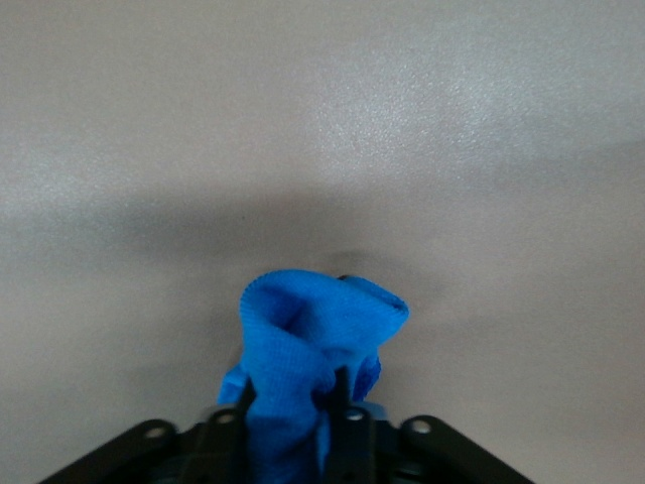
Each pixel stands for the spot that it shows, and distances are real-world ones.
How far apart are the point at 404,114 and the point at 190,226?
9.1 centimetres

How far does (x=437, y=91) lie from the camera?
5.55 inches

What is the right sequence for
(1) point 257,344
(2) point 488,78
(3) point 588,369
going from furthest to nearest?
(3) point 588,369
(2) point 488,78
(1) point 257,344

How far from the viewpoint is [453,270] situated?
0.15 m

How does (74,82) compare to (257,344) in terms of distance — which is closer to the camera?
(257,344)

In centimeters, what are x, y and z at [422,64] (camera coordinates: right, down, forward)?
(3.5, -6.4, 13.9)

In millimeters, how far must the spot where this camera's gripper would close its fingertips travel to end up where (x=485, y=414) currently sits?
81

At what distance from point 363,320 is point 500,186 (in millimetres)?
73

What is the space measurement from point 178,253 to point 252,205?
0.115ft

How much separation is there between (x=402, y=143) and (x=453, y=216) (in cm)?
3.4

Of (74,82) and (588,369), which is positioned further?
(588,369)

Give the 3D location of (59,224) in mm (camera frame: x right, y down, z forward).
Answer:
(-103, -7, 150)

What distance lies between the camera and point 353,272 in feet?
0.51

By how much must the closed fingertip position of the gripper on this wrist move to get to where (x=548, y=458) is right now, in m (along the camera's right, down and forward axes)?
(0.109, 0.035, 0.006)

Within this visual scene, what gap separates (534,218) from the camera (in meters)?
0.15

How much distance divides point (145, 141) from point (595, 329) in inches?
7.58

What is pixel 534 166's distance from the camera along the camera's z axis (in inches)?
5.75

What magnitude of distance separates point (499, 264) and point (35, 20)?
0.19m

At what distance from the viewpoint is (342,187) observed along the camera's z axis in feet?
0.48

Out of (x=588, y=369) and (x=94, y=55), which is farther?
(x=588, y=369)

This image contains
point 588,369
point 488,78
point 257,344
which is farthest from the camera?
point 588,369

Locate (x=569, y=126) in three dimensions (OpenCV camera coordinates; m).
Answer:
(0.091, -0.043, 0.143)

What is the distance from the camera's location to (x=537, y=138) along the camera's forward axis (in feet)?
0.47

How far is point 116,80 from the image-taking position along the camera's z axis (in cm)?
14.0

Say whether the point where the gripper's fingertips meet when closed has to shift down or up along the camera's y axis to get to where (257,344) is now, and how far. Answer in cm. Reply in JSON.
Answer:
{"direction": "up", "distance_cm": 2.9}

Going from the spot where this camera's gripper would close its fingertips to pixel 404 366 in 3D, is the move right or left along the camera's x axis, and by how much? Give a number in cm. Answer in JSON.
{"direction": "right", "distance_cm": 4.4}

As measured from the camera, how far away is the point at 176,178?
147 mm
